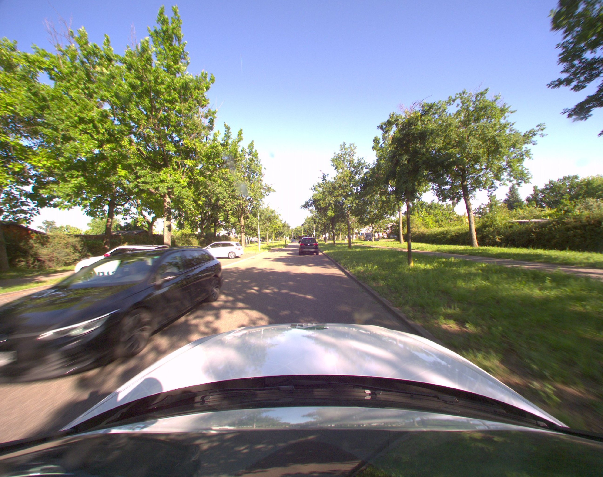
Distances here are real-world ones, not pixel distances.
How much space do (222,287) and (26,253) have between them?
47.7ft

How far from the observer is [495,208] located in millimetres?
59410

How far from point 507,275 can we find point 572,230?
41.6 feet

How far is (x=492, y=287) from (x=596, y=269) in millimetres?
4858

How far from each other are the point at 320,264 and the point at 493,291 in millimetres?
9013

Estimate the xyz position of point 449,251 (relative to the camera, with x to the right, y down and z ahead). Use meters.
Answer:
(9.51, 0.95, 14.89)

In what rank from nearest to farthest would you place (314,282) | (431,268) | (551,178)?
(314,282) < (431,268) < (551,178)

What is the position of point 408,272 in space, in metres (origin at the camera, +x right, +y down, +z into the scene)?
(3.53, 1.20, 7.78)

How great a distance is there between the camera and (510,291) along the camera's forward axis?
4.80m

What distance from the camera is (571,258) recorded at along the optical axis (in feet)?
28.7

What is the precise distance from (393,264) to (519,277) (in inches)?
177

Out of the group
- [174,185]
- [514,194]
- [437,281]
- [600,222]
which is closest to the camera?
[437,281]

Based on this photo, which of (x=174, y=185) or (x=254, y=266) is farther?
(x=254, y=266)

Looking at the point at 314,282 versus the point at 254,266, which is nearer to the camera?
the point at 314,282

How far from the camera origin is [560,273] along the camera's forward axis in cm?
605

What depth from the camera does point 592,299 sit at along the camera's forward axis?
4.10 m

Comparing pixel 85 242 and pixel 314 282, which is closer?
pixel 314 282

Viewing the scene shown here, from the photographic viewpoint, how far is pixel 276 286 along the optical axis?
746 centimetres

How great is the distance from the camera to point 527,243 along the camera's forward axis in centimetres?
1672

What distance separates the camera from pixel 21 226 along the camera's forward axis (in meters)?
14.0

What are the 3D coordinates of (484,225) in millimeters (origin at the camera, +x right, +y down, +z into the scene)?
(16153, -1070, 20439)

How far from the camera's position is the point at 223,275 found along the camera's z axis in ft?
20.7

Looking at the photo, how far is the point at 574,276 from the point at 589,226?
41.8 ft
